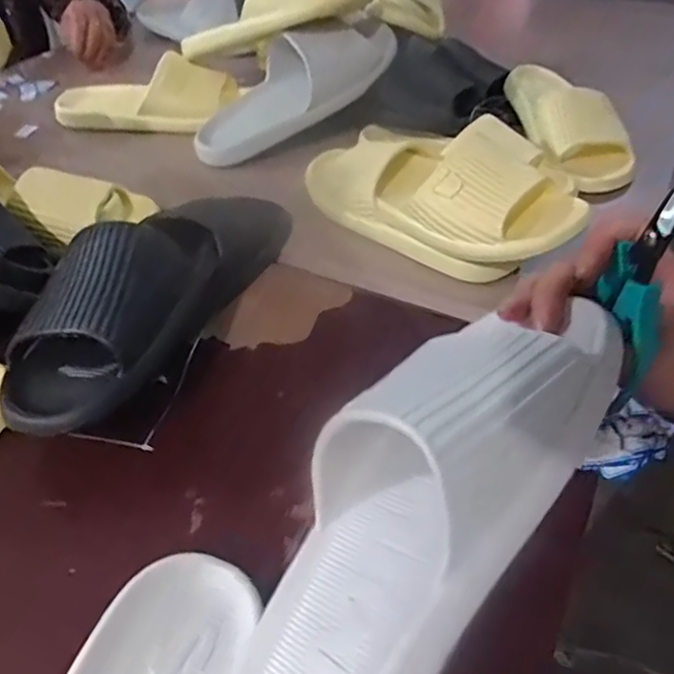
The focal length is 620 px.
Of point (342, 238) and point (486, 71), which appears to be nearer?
point (342, 238)

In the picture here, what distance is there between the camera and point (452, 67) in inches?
30.84

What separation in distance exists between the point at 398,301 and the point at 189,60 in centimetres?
44.4

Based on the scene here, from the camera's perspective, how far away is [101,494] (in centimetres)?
40.1

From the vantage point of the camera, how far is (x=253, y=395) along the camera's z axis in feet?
1.497

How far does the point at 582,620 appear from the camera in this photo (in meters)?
1.126

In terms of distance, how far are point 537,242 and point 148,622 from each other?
37.2 centimetres

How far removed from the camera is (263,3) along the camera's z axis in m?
0.670

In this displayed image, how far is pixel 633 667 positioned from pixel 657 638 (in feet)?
0.397

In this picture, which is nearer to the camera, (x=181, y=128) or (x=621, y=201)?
(x=621, y=201)

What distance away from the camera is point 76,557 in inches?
14.62

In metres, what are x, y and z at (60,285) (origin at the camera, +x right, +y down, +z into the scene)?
(-0.182, -0.034, 0.408)

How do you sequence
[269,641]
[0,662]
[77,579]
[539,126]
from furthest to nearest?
[539,126]
[77,579]
[0,662]
[269,641]

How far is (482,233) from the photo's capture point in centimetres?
48.7

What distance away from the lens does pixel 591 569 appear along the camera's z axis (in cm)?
113.4

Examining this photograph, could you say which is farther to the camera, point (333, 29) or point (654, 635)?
point (654, 635)

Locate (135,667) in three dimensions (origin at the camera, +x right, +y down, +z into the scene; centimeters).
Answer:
(-9.7, 15.9, 29.7)

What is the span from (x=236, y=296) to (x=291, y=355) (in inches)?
4.95

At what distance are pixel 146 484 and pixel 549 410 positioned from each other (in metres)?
0.271

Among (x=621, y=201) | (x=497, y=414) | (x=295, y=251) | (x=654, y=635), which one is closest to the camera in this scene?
(x=497, y=414)

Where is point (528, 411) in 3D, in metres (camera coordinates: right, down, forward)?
(0.076, 0.030, 0.245)

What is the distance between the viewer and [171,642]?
0.308 m

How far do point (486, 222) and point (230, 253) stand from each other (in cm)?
22.7
